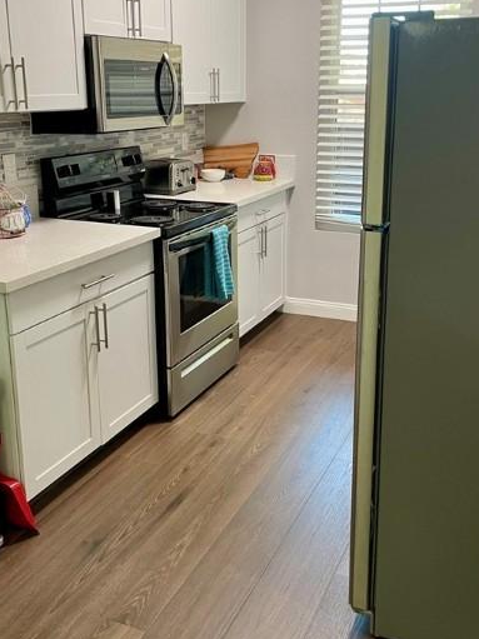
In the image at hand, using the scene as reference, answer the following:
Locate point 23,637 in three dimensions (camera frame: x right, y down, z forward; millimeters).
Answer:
(-596, 872, 1980)

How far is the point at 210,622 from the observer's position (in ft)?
6.66

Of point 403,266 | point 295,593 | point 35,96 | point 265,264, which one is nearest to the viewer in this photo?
point 403,266

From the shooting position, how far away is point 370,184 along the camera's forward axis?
1.65m

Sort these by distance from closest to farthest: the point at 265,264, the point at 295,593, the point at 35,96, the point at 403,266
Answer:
the point at 403,266
the point at 295,593
the point at 35,96
the point at 265,264

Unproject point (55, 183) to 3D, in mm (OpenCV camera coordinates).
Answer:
(-830, -616, 3069)

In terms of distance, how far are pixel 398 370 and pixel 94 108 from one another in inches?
72.4

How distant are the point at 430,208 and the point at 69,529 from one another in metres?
1.65

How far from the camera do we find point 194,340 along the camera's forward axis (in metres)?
3.22

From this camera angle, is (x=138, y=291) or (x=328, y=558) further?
(x=138, y=291)

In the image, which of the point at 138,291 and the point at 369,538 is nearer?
the point at 369,538

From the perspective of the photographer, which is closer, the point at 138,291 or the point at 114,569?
the point at 114,569

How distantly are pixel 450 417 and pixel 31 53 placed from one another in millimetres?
1968

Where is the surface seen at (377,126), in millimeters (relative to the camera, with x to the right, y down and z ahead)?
(329, -461, 1604)

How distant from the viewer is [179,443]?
2.98 m

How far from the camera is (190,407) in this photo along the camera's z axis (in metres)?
3.31

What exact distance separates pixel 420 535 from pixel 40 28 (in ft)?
7.19

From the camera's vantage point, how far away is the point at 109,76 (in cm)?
290

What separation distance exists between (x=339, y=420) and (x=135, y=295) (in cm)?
111

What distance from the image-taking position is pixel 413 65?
154cm

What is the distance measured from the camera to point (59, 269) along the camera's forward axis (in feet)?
7.50

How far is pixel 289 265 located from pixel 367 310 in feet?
9.35

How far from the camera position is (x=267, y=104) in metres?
4.32
